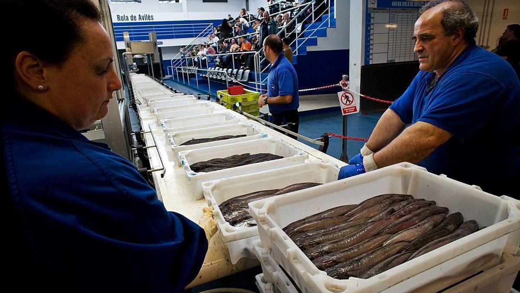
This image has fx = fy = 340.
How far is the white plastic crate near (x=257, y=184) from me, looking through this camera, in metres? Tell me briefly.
The camera sees the white plastic crate near (x=257, y=184) at a depth of 1.92 m.
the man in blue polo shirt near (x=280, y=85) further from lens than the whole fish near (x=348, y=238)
Yes
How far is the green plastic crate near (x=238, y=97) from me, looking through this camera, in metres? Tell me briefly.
The camera is separated from the green plastic crate near (x=238, y=97) by 4.40 m.
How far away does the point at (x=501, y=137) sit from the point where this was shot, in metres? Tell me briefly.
Looking through the camera, the point at (x=501, y=137) is about 1.83 m away.
